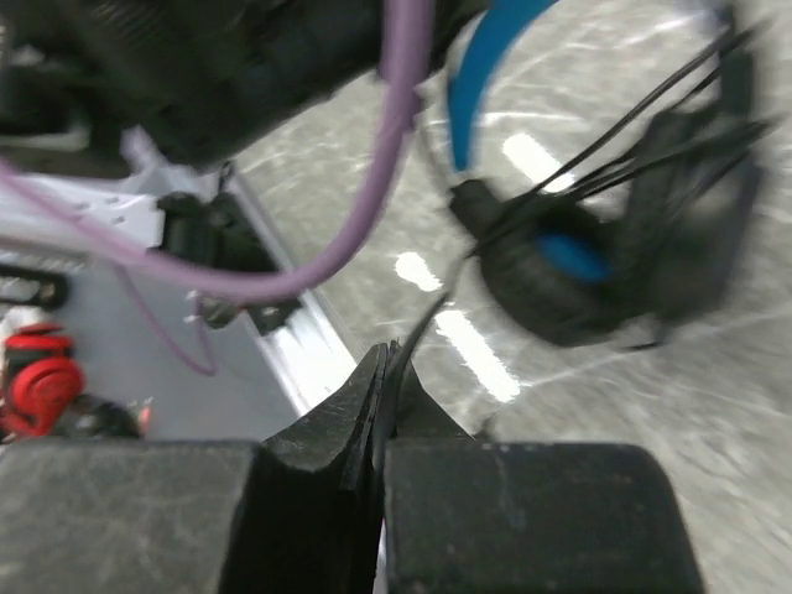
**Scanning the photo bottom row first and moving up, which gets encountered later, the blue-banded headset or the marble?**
The blue-banded headset.

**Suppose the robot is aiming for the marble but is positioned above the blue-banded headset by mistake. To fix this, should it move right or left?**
Right.

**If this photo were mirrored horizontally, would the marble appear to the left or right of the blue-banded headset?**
Left.

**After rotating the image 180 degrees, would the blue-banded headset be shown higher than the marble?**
No.

